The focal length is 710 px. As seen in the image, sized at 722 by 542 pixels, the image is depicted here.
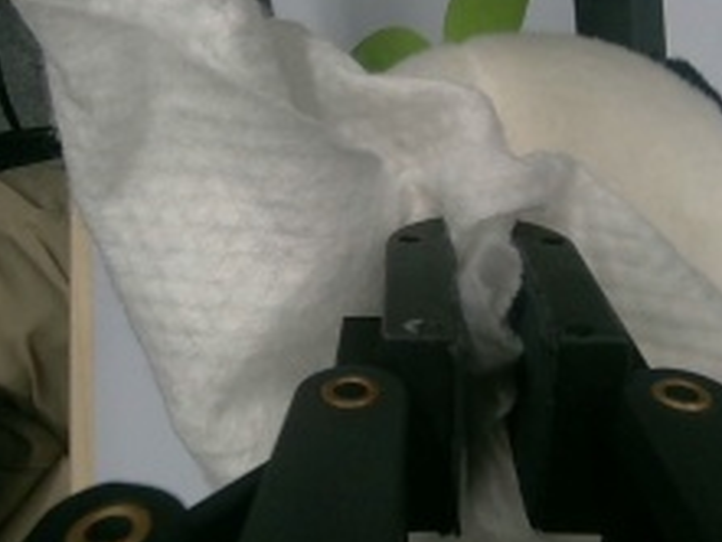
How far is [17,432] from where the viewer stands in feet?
1.233

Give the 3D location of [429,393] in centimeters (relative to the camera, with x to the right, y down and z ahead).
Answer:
(0.7, 1.3, 7.6)

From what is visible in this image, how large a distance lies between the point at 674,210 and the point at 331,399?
8.5cm

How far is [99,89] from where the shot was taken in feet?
0.325

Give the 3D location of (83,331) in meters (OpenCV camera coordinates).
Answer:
(-0.099, 0.021, 0.262)

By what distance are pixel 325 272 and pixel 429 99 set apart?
3.7 centimetres

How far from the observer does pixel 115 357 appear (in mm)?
254

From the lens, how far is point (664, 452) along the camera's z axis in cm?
6.0

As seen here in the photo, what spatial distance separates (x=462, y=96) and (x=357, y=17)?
0.198m

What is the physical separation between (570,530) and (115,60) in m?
0.083

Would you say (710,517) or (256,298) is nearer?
(710,517)

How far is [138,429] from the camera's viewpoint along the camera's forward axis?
244 mm

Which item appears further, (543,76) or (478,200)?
(543,76)

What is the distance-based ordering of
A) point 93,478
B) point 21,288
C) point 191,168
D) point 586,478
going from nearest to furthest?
point 586,478 → point 191,168 → point 93,478 → point 21,288

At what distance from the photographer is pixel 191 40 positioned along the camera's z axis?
0.098m

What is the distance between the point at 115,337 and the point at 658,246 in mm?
201

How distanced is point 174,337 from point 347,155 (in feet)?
0.124

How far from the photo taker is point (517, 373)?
0.287 ft

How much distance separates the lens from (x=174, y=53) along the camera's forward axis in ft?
0.321

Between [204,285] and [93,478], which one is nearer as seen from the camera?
[204,285]

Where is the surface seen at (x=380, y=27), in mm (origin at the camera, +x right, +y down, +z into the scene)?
(9, -104, 298)

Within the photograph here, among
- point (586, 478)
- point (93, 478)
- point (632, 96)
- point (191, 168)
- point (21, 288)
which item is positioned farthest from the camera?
point (21, 288)

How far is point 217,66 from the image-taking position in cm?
9.9
